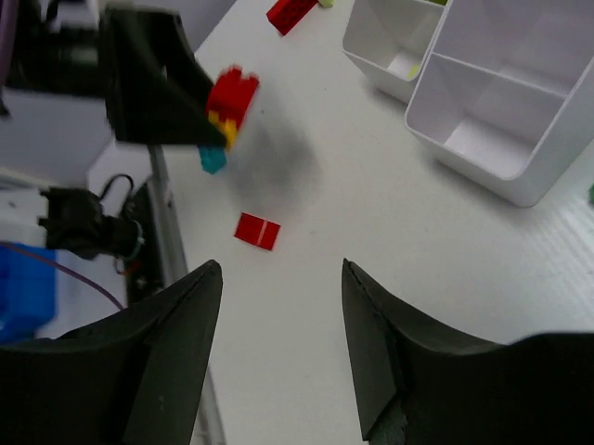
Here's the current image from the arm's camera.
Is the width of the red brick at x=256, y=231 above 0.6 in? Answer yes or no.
yes
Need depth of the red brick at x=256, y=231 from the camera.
41.9 cm
